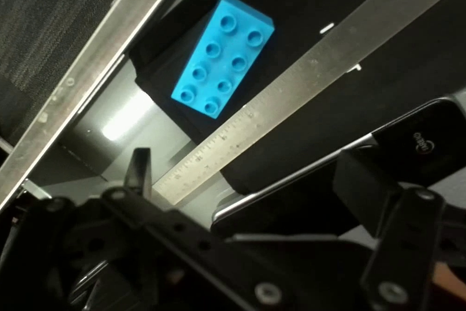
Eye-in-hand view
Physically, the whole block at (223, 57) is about 6.9 cm in length.
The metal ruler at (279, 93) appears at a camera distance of 22.1 cm.
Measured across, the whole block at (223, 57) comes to 3.4 cm.
